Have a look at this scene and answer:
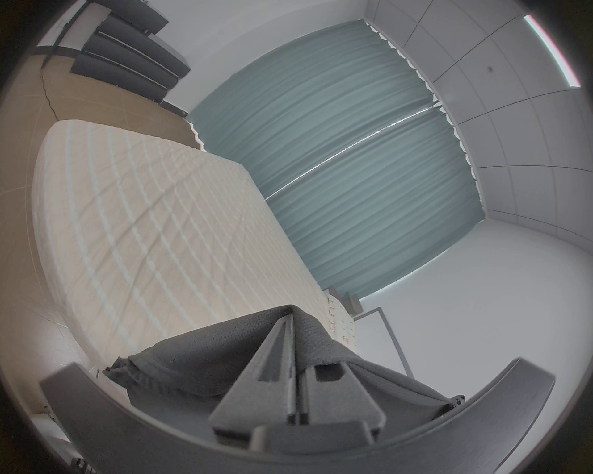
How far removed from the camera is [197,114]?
62.76 inches

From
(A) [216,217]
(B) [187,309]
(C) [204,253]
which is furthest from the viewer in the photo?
(A) [216,217]

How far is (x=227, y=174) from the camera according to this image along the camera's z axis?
1.007 m

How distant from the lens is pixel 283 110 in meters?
1.504

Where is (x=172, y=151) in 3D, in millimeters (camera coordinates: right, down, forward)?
(-549, -382, 556)

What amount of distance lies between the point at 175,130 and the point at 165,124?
0.484ft

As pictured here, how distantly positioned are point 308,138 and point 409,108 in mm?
1286

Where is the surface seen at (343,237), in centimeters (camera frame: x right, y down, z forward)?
(54.0, 0.8, 178.1)

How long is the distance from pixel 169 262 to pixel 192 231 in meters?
0.161

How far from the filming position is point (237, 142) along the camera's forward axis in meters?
1.653

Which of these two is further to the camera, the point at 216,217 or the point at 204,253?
the point at 216,217

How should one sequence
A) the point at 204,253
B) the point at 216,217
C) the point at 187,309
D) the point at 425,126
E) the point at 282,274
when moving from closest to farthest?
the point at 187,309, the point at 204,253, the point at 216,217, the point at 282,274, the point at 425,126

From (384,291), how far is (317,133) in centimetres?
201.8

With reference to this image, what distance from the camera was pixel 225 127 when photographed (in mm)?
1617

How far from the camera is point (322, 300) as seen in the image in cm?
142.2

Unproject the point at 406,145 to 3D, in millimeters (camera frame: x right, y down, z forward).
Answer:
(1236, -1016, 1422)

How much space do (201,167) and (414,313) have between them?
2.044 metres

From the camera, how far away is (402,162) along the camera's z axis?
4.852 ft

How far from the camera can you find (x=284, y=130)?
156.2 cm

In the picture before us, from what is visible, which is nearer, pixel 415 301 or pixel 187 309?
pixel 187 309

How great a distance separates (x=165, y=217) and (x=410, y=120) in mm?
2329

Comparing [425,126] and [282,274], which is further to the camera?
[425,126]

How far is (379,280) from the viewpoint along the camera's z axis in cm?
186.6
